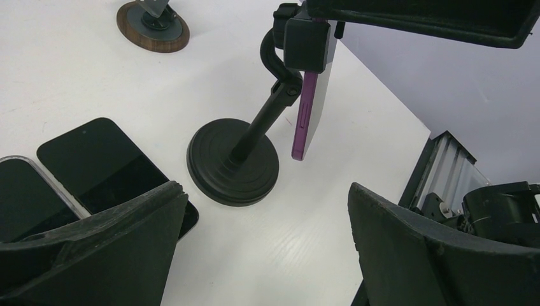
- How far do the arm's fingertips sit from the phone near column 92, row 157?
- approx 202 millimeters
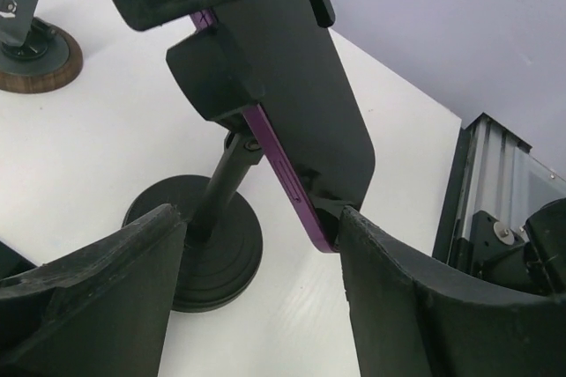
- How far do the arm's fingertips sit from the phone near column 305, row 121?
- approx 40 millimeters
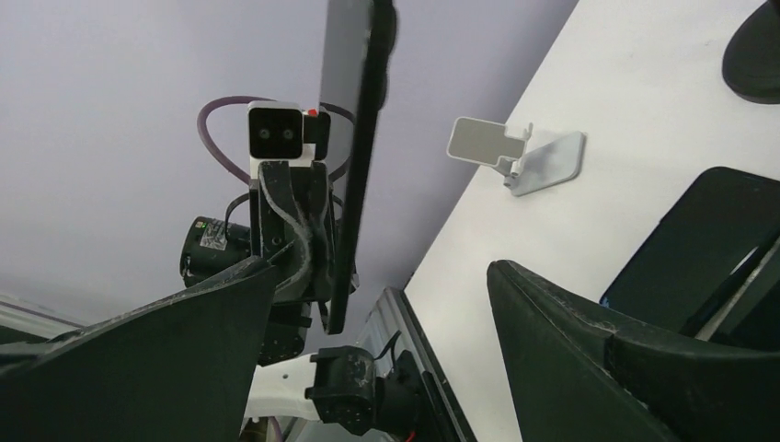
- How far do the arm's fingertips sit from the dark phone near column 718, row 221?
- approx 286 millimeters
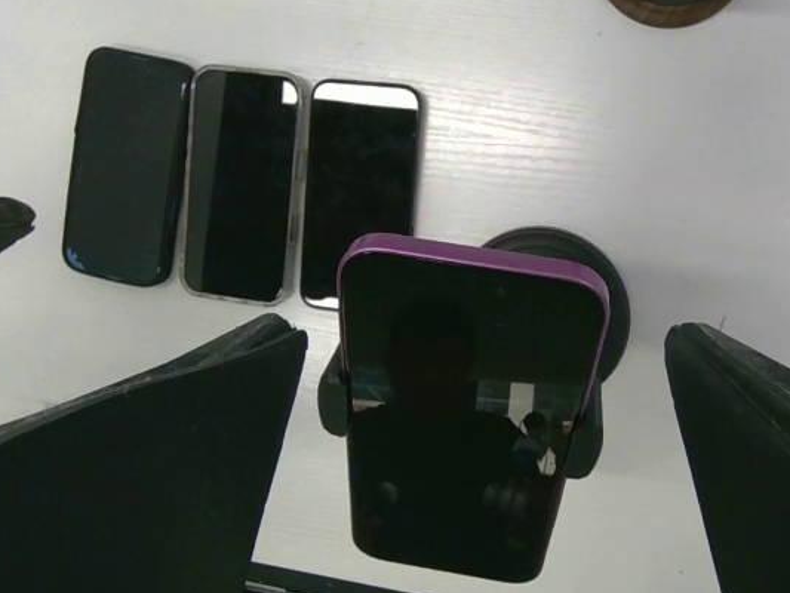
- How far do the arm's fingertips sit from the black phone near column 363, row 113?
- approx 278 millimeters
